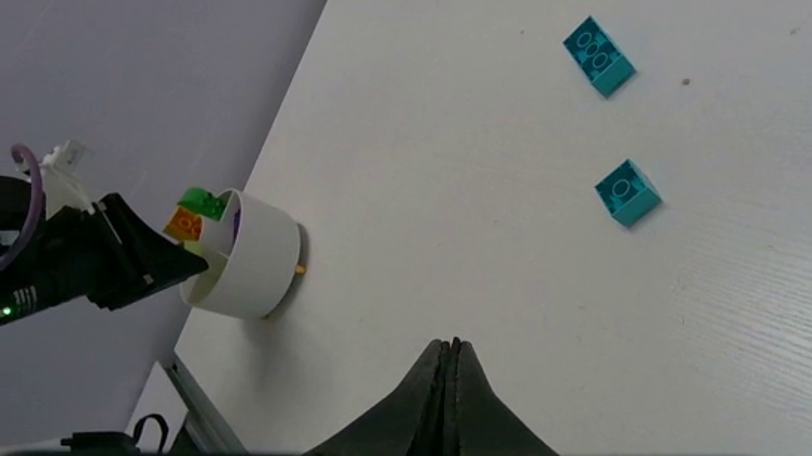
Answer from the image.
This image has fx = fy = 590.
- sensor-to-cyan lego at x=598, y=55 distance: 18 inches
